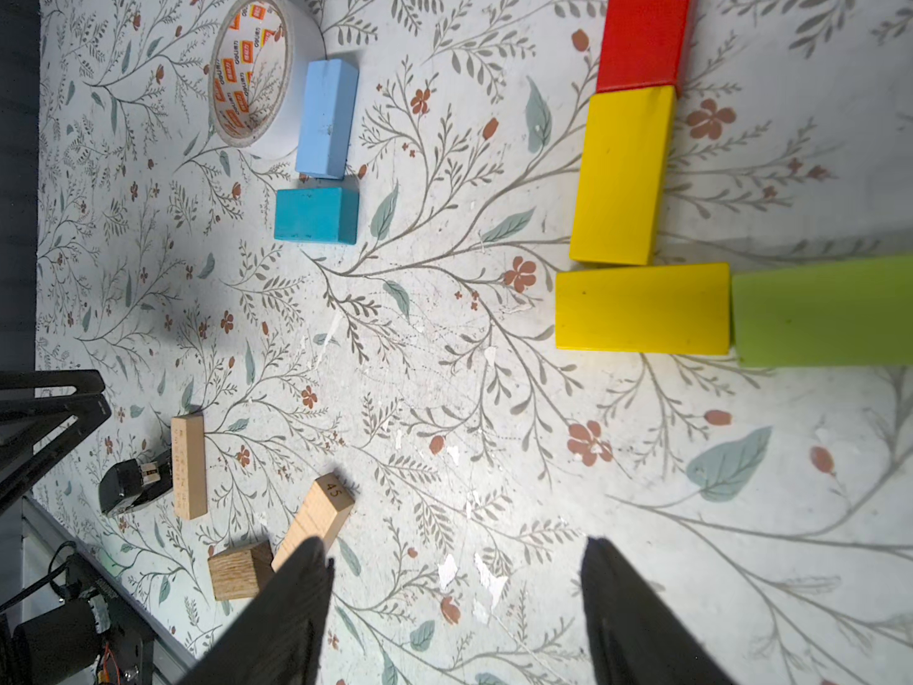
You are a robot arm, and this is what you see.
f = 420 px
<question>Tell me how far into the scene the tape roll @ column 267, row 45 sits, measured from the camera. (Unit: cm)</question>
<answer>30</answer>
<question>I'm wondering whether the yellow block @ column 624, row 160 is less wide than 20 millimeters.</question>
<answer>No</answer>
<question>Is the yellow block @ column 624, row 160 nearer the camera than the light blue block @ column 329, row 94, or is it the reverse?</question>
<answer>yellow block</answer>
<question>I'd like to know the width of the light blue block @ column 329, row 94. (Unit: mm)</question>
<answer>31</answer>
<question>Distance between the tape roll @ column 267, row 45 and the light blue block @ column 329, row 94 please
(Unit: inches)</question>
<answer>4</answer>
